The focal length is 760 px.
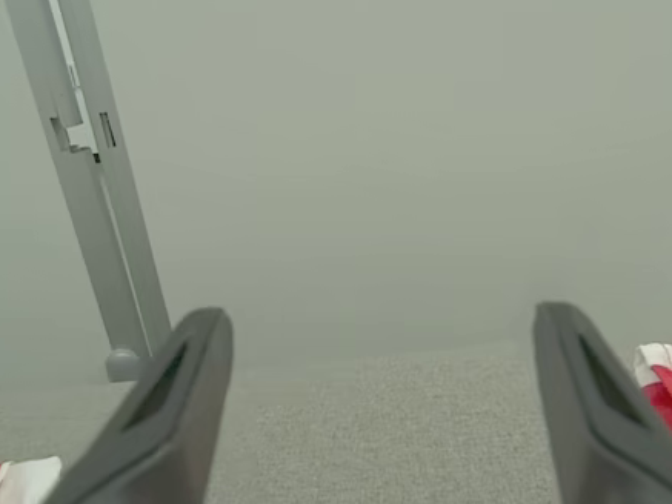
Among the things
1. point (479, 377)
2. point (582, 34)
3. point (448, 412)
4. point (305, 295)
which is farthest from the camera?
point (305, 295)

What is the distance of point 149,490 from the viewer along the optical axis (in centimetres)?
8.1

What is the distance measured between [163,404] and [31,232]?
798 mm

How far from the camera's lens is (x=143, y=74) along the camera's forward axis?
762 mm

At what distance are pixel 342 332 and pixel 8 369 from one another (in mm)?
393

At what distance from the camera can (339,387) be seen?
471 millimetres

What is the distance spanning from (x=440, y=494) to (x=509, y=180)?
0.49 meters

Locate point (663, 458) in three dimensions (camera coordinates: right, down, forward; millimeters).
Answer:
(35, 22, 79)

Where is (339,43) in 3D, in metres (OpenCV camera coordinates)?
(0.003, -0.204, 0.744)

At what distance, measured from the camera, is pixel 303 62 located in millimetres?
752

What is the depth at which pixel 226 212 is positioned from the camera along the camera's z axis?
809 millimetres

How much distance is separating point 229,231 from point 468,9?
1.091 feet

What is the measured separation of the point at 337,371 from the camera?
0.49m

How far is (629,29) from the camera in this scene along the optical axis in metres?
0.73

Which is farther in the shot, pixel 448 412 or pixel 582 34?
pixel 582 34

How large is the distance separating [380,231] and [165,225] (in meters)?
0.23

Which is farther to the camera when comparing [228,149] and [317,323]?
[317,323]

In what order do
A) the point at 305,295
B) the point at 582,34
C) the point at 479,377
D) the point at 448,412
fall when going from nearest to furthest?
the point at 448,412
the point at 479,377
the point at 582,34
the point at 305,295

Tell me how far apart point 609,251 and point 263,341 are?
396 millimetres

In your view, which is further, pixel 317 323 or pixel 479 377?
pixel 317 323

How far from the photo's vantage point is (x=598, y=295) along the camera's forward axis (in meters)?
0.82

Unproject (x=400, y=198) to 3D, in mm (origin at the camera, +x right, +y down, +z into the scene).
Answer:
(68, -55, 797)

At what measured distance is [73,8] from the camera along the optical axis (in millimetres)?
743
